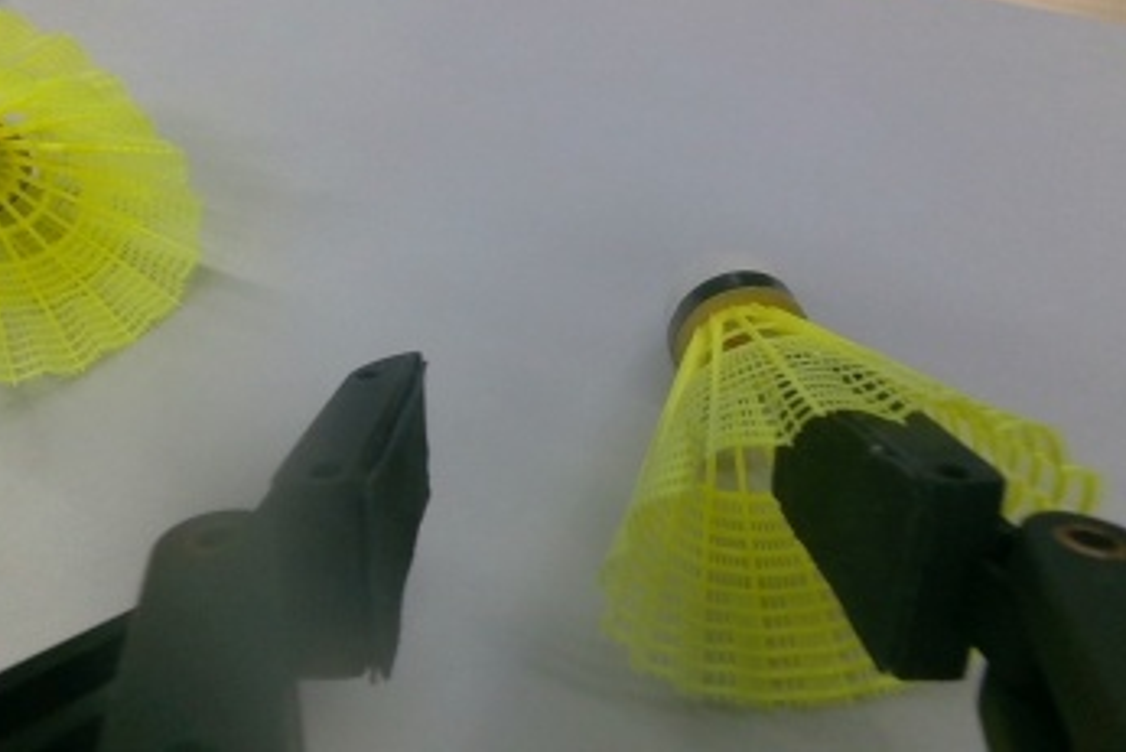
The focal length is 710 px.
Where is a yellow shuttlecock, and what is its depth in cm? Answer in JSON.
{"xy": [24, 206], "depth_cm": 17.7}
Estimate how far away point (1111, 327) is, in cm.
15.8
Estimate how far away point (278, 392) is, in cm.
15.8
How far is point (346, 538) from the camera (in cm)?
6.8
